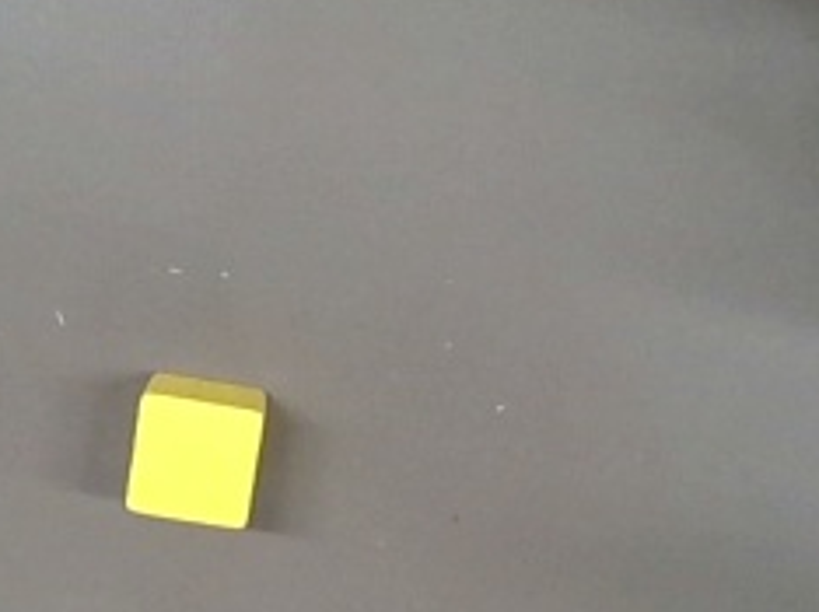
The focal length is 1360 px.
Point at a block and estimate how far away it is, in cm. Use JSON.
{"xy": [197, 456], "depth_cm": 55.4}
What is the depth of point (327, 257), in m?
0.581
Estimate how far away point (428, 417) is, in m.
0.590
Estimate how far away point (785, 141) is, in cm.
56.4
